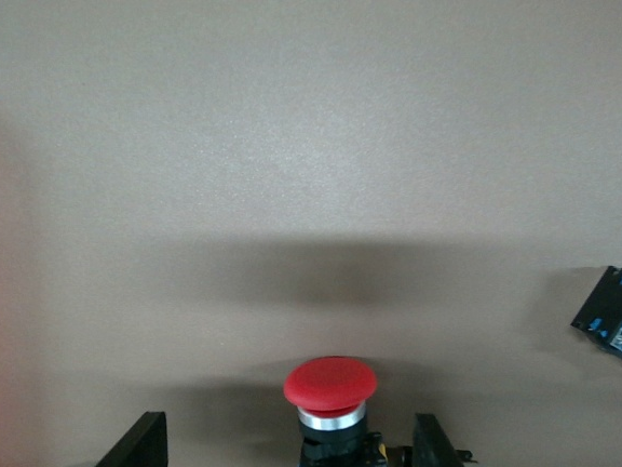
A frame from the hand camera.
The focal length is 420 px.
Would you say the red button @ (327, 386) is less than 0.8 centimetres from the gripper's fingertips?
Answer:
Nope.
